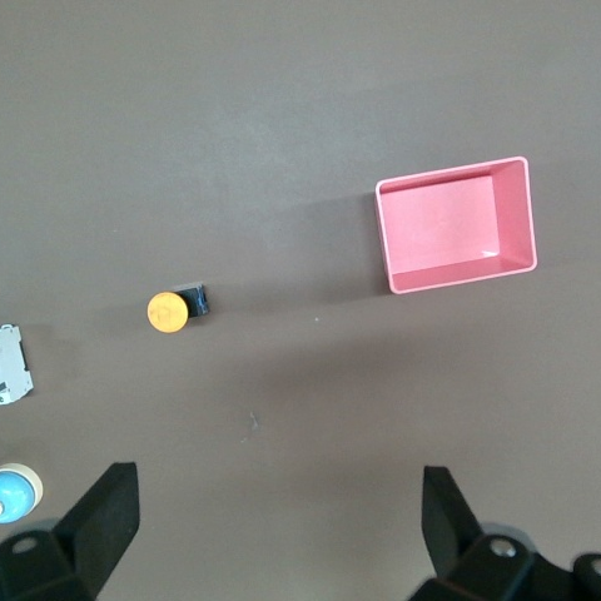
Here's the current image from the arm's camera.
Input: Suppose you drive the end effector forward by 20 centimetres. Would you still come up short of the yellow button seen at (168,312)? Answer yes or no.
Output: Yes.
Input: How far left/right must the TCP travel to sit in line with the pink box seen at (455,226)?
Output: That's 16.4 centimetres right.
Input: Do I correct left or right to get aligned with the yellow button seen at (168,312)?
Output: Pretty sure it's left.
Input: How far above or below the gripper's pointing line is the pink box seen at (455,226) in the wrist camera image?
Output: The pink box seen at (455,226) is 10.0 centimetres up.
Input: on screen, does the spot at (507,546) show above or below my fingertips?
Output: In the shot, the spot at (507,546) is below the fingertips.
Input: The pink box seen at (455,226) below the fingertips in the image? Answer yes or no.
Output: No.
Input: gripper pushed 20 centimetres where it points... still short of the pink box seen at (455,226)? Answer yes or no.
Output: Yes.
